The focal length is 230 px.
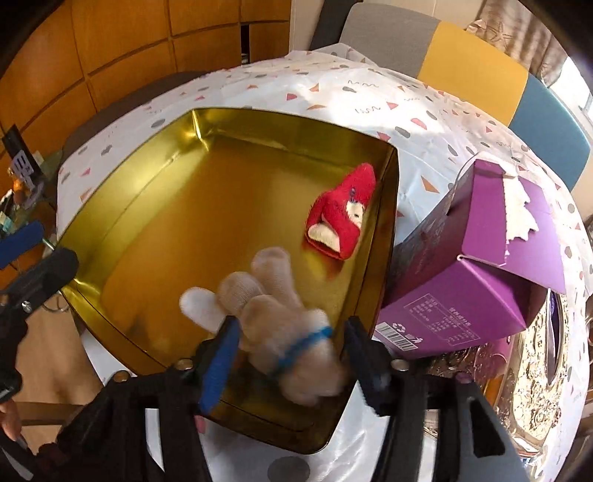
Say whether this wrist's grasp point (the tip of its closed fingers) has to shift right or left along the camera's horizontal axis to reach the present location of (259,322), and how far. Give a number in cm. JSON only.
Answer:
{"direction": "left", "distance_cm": 1.9}

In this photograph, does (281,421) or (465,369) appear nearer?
(465,369)

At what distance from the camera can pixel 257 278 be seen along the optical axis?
151 millimetres

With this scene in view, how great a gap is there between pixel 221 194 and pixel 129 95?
75.3 centimetres

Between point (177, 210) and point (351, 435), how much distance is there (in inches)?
10.20

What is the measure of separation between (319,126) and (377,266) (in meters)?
0.17

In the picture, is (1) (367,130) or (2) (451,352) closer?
(2) (451,352)

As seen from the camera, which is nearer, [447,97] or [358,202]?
[358,202]

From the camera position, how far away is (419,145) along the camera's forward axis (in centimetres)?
30.5

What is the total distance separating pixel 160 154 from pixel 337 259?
0.25 metres

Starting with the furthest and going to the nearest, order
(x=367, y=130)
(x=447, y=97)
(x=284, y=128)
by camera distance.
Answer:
(x=447, y=97) > (x=367, y=130) > (x=284, y=128)

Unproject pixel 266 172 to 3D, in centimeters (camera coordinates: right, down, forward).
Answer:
(-2.7, -9.6, 24.1)

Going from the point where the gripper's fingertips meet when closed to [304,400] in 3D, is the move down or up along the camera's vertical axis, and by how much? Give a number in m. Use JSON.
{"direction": "down", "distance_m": 0.038}

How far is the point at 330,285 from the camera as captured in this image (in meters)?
0.18

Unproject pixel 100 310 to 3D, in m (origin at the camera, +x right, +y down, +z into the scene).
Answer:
(-0.182, 0.049, 0.156)

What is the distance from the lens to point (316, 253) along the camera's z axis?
192 mm

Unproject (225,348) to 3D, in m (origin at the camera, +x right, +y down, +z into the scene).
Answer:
(-0.029, 0.039, 0.091)

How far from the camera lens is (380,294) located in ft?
0.40

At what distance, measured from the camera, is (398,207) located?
9.06 inches

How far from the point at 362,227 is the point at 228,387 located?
0.590 feet

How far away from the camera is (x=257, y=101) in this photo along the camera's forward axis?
0.34 meters

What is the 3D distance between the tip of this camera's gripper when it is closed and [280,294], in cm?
1.9

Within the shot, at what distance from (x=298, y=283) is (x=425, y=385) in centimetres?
12.7

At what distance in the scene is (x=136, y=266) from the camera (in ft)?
0.59

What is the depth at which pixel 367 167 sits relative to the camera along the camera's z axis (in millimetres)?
186

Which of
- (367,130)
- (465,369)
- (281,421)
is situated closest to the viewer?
(465,369)

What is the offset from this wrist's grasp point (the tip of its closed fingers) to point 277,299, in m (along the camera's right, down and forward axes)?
(-0.009, -0.012, 0.007)
